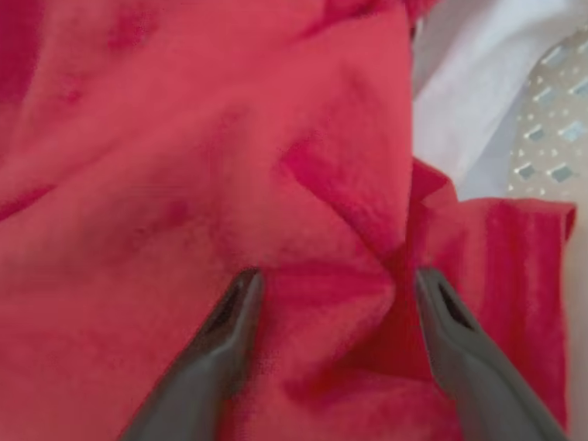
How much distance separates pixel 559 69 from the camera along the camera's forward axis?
0.344ft

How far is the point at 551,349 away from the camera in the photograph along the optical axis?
8.3 centimetres

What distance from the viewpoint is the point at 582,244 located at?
0.09 metres

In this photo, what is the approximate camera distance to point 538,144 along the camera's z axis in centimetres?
10.8

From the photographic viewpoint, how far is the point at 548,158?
10.3 centimetres

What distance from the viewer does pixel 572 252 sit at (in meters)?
0.09

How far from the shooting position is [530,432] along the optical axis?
5.4 centimetres

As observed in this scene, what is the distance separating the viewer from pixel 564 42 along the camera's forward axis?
105 mm
